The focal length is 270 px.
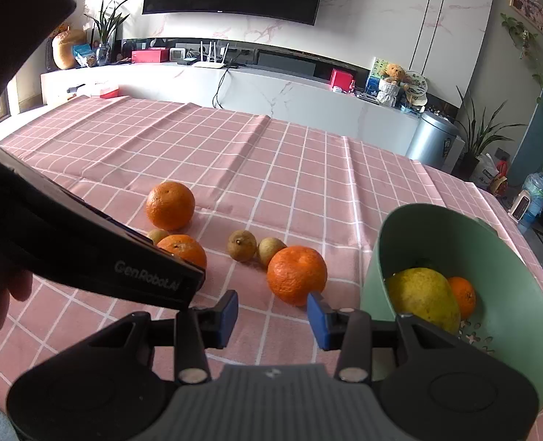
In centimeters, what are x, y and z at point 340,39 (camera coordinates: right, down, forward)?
(43.7, -117.1, 144.8)

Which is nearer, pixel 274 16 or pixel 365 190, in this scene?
pixel 365 190

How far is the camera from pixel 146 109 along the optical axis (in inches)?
19.41

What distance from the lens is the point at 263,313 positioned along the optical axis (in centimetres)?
19.6

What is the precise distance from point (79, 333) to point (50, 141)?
393mm

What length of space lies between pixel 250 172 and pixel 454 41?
194.2 centimetres

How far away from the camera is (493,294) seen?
19.8 cm

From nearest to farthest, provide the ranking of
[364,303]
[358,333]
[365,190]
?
1. [358,333]
2. [364,303]
3. [365,190]

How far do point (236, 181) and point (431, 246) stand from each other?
0.229 metres

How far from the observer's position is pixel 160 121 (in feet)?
1.477

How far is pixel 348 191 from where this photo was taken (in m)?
0.359

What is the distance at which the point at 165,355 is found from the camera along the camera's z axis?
0.502 feet

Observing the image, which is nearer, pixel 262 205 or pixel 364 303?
pixel 364 303

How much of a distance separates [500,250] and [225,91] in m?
1.661

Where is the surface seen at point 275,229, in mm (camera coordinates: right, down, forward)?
(4, 8, 272)

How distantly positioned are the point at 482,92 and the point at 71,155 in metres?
2.312

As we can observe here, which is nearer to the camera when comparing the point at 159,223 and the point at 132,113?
the point at 159,223

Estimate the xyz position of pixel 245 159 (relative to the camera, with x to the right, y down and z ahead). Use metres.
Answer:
(-0.036, -0.085, 0.377)

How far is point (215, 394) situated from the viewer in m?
0.046

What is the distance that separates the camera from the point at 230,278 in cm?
21.7

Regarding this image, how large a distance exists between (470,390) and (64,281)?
0.100 meters

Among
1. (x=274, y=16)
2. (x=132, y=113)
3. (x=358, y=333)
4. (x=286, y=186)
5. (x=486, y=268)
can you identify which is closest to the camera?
(x=358, y=333)

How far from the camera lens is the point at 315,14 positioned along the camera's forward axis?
4.227ft
